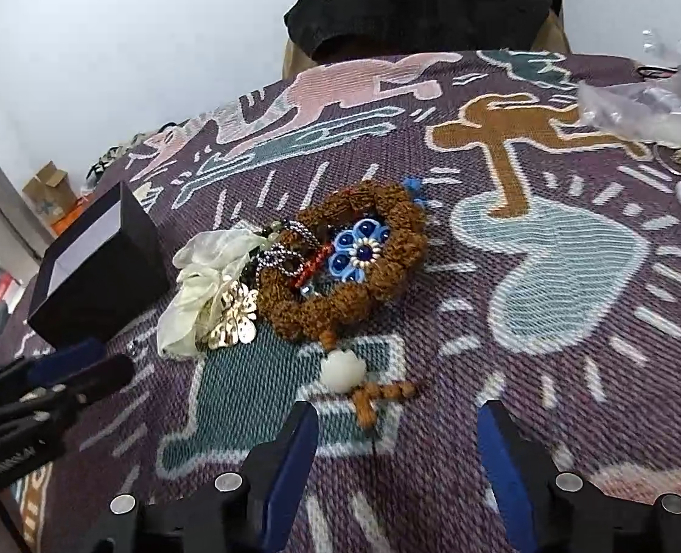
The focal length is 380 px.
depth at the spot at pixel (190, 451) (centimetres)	16.0
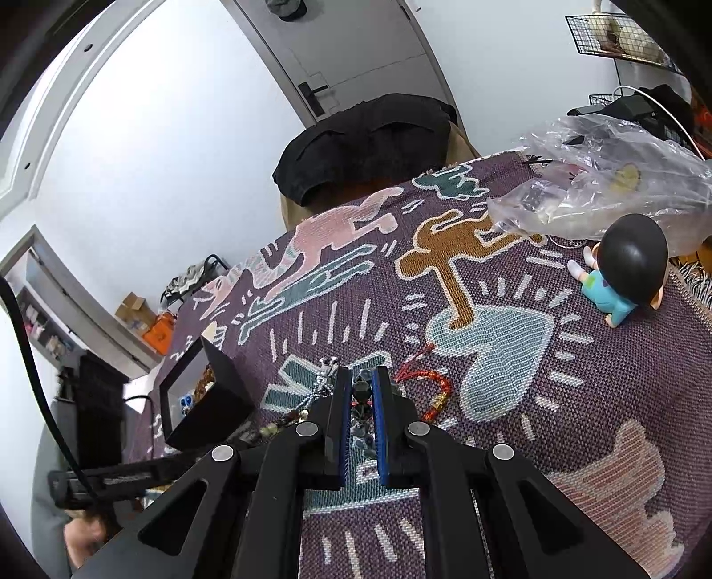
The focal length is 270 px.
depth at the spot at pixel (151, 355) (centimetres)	222.8
